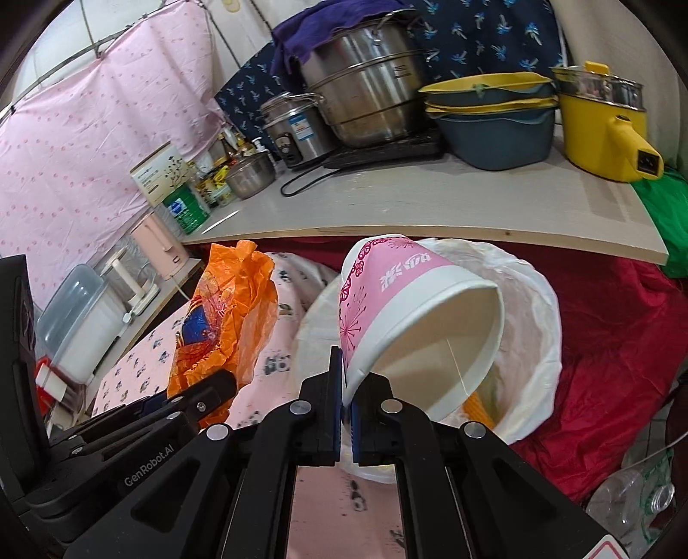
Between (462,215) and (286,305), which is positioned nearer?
(462,215)

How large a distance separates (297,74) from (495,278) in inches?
22.14

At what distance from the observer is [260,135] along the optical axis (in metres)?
1.11

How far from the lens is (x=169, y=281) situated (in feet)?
2.70

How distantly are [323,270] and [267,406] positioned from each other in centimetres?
35.5

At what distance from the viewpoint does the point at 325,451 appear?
2.59 inches

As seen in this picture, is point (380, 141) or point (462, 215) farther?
point (380, 141)

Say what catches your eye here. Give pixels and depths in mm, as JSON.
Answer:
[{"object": "white plastic bag", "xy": [537, 326], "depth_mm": 175}]

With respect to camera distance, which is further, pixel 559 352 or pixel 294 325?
pixel 294 325

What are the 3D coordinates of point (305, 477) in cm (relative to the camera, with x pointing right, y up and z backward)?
(-3.2, -14.9, -17.1)

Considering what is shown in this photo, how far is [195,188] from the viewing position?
0.94 m

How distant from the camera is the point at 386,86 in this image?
39.6 centimetres

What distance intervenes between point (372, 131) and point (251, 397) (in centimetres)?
51.8

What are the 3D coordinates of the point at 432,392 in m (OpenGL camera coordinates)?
(0.048, -0.057, -0.134)

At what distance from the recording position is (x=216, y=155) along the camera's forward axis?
113.0 centimetres

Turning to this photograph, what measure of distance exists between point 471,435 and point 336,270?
0.54 metres

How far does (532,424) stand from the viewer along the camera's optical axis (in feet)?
0.43

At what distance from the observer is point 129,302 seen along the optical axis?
75.2 centimetres
